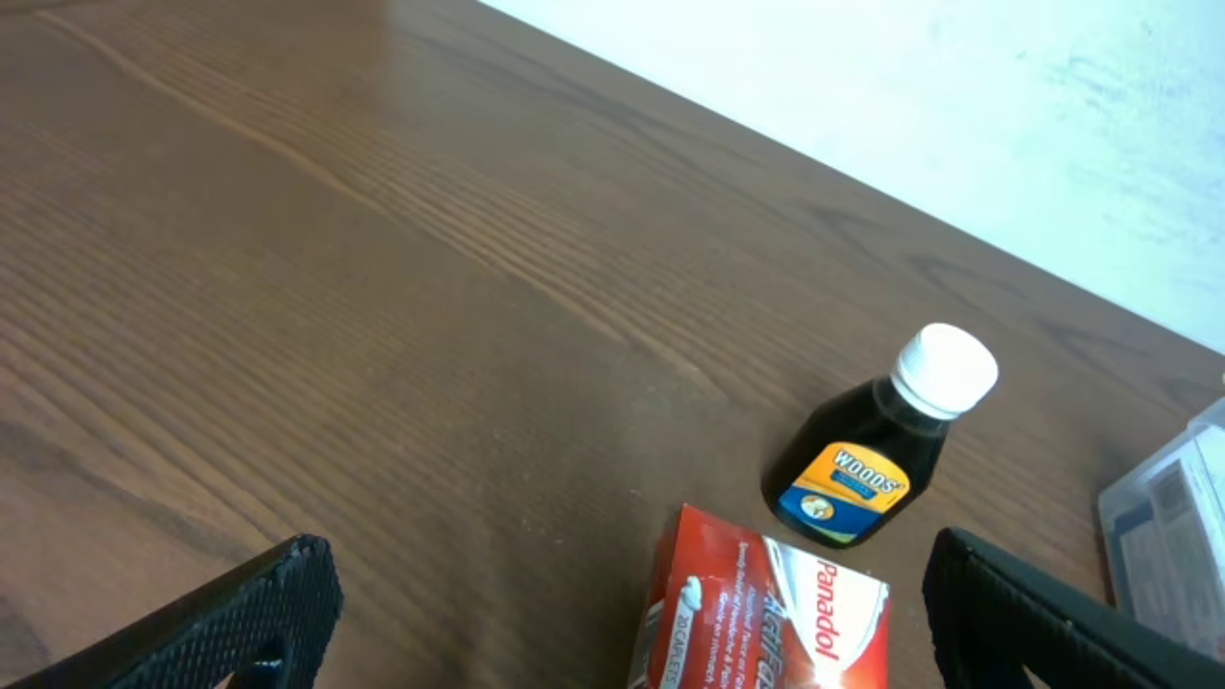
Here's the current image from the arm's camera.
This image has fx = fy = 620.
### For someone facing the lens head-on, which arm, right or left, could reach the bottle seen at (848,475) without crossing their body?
left

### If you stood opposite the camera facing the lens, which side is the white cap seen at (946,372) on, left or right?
left

